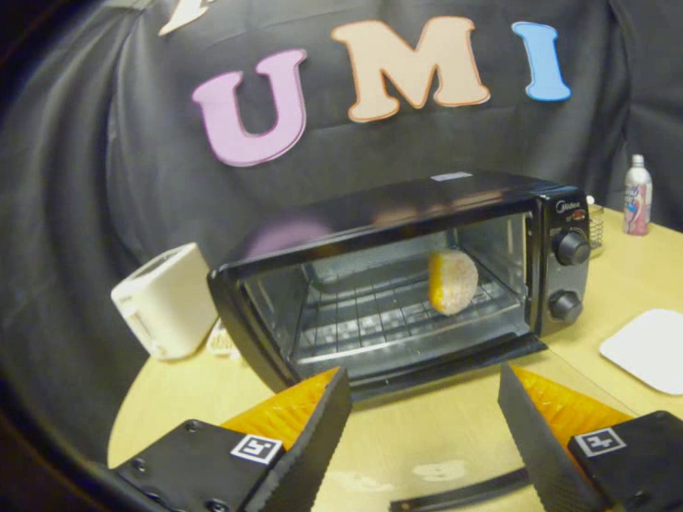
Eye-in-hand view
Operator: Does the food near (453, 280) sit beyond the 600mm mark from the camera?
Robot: nope
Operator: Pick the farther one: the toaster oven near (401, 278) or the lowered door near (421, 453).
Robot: the toaster oven
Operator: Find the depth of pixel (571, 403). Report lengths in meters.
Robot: around 0.073m
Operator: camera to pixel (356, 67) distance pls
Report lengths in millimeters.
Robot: around 569mm
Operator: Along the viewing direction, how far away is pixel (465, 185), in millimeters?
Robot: around 286mm
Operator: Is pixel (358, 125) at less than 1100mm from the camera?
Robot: yep
